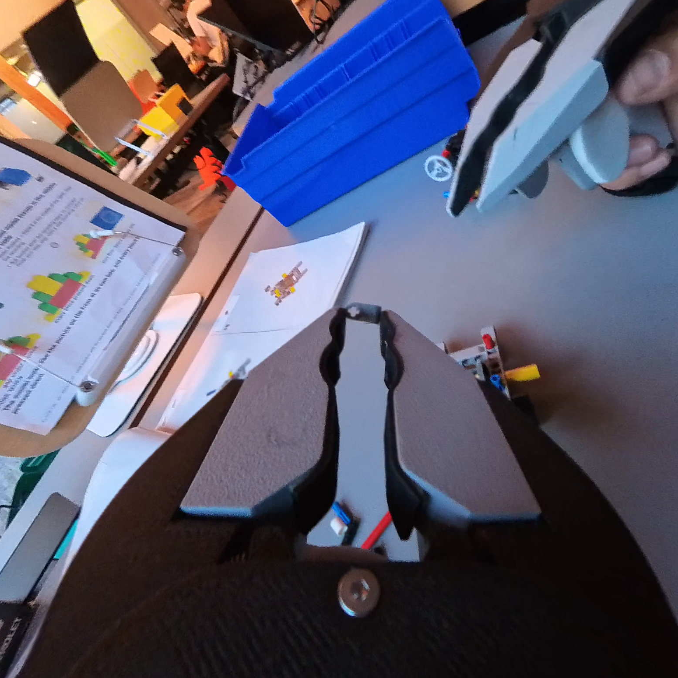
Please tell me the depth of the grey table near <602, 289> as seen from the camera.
The camera is 19.8 centimetres from the grey table near <602, 289>.
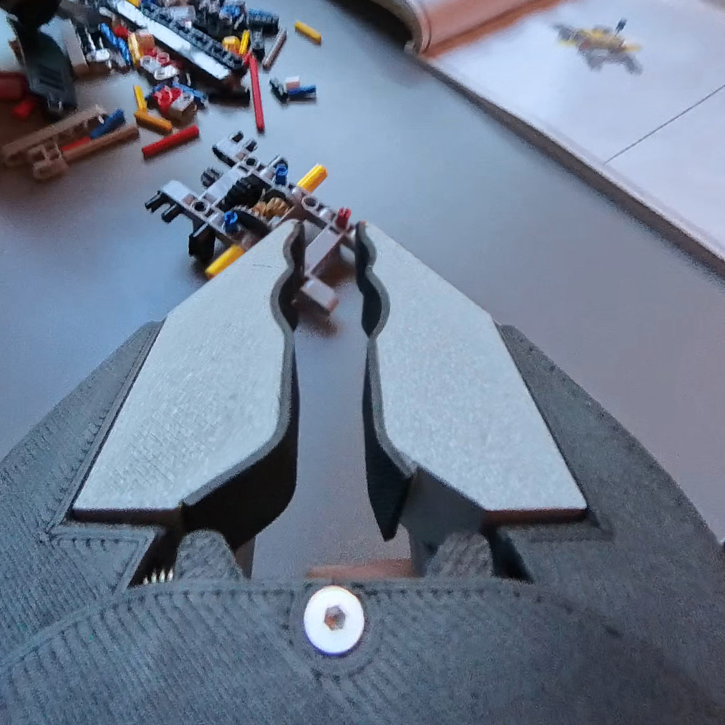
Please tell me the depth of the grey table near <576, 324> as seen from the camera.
The camera is 20.5 centimetres from the grey table near <576, 324>.
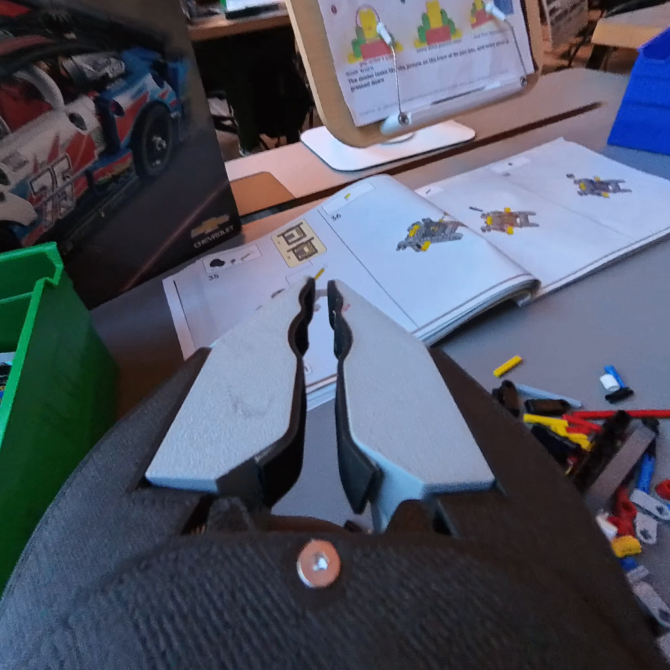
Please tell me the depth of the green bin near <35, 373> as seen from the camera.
The camera is 14.7 centimetres from the green bin near <35, 373>.
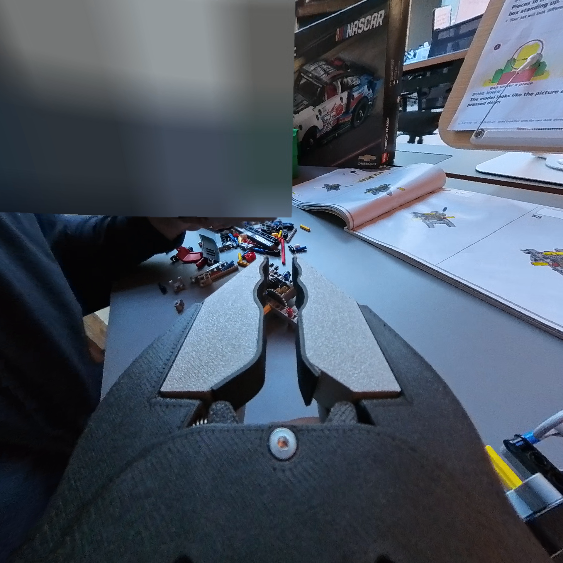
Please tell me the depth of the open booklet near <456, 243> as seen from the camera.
The camera is 26.8 centimetres from the open booklet near <456, 243>.
